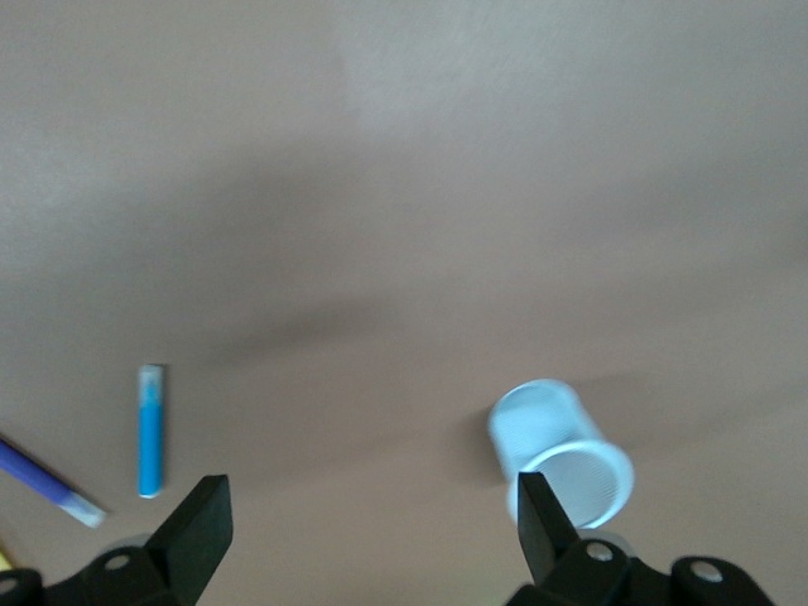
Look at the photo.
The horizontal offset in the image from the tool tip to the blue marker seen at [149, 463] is 216 millimeters to the left.
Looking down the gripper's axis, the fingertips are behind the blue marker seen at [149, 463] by 259 millimeters.
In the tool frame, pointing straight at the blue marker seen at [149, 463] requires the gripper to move down.
